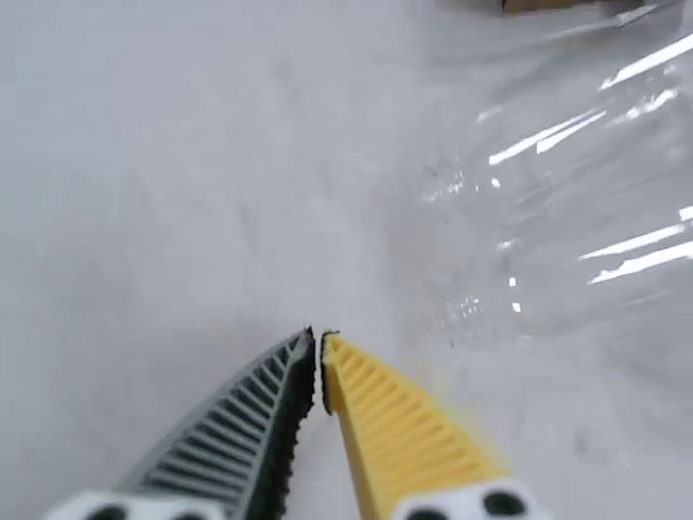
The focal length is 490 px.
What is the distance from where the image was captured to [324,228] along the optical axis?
0.185 meters

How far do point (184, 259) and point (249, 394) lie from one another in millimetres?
103

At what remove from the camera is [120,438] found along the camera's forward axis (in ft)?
0.566

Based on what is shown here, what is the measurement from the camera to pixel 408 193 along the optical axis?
184mm

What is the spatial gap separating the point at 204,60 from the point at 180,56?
0.47 inches

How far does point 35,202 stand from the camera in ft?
0.689

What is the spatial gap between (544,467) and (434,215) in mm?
90

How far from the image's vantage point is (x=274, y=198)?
0.192 m

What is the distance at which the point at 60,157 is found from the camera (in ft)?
0.704

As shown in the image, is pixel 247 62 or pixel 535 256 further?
pixel 247 62

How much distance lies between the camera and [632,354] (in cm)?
15.6

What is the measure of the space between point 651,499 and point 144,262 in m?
0.189

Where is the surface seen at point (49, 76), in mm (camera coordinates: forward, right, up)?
(228, -139, 86)

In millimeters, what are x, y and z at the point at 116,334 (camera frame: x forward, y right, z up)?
(185, -87, -27)

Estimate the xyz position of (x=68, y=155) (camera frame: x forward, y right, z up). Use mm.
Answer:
(214, -122, 46)

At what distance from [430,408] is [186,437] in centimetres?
4.7

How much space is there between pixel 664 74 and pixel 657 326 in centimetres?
9.7

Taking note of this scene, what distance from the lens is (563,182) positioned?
0.176m

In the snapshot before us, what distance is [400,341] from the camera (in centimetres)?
16.8
